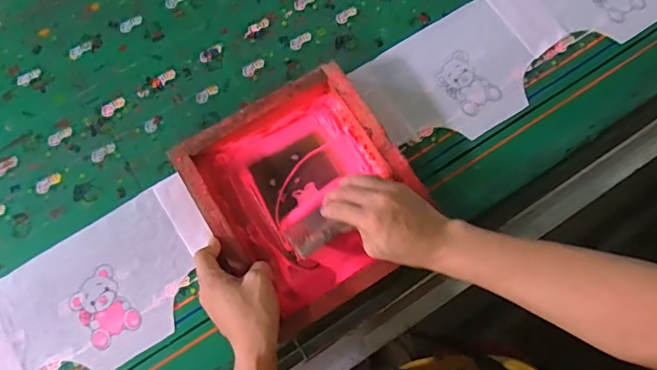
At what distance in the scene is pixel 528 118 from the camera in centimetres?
63.5

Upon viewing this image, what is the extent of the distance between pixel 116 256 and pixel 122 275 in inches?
0.97

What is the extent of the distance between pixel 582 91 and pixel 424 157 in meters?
0.241

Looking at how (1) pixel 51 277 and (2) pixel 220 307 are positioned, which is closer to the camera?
(2) pixel 220 307

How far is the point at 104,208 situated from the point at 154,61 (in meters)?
0.210

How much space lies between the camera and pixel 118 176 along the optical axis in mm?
612

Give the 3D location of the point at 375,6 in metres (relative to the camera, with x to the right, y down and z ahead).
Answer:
(0.067, -0.253, 0.677)

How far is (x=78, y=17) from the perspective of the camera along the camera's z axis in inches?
26.32

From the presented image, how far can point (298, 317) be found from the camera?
559 millimetres

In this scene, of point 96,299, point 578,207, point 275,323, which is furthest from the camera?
point 578,207

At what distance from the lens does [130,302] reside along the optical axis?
0.571 meters

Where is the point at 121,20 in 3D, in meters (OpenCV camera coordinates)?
(-0.290, -0.230, 0.671)

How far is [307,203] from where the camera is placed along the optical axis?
60.4 centimetres

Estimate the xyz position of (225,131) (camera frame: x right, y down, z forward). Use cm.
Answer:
(-12.5, -6.5, 57.9)

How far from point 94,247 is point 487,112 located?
1.743 ft

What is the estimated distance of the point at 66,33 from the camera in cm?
66.3

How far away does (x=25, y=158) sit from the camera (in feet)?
2.031

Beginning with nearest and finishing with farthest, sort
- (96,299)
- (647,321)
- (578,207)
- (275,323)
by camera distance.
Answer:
(647,321)
(275,323)
(96,299)
(578,207)

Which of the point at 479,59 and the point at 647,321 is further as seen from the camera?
the point at 479,59

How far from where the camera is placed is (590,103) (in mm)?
645

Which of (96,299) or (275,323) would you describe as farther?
(96,299)

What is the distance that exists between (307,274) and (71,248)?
11.48 inches

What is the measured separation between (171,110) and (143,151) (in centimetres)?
6.6
